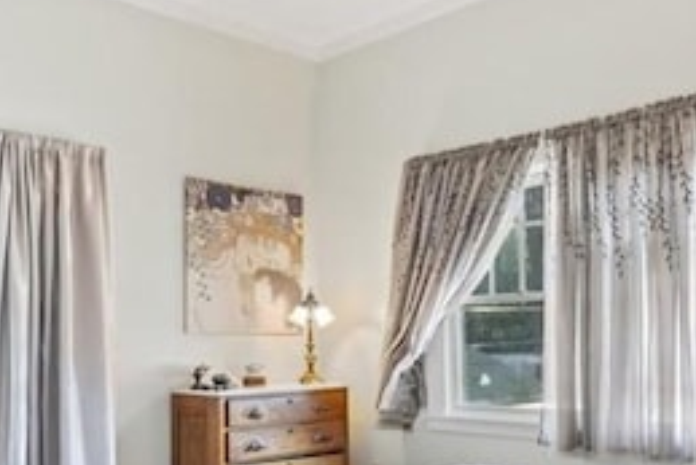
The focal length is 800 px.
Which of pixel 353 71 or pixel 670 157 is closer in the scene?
pixel 670 157

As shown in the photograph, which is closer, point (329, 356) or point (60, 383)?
point (60, 383)

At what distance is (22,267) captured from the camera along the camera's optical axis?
11.7 feet

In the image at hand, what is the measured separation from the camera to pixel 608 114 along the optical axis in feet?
12.4

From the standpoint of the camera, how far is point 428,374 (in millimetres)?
4369

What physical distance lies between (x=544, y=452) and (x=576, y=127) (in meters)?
1.51

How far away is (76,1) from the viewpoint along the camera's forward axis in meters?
4.13

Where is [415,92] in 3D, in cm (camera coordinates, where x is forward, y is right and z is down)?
(463, 35, -74)

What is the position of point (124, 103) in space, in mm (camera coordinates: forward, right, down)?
(4235, -1163, -647)

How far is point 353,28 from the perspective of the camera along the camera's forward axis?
488 centimetres

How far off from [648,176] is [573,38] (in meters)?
0.82

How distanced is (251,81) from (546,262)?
2055mm

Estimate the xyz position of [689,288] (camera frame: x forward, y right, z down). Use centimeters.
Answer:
(337, 138, 25)

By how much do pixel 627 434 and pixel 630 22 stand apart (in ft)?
5.92

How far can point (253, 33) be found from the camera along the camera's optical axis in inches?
191

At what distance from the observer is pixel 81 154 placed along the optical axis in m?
3.92

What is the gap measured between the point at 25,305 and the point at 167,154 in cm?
122

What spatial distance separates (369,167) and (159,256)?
1.34 m

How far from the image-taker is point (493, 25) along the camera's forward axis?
4.34 metres

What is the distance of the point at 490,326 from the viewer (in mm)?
4234

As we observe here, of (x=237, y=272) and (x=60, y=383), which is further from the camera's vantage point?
(x=237, y=272)
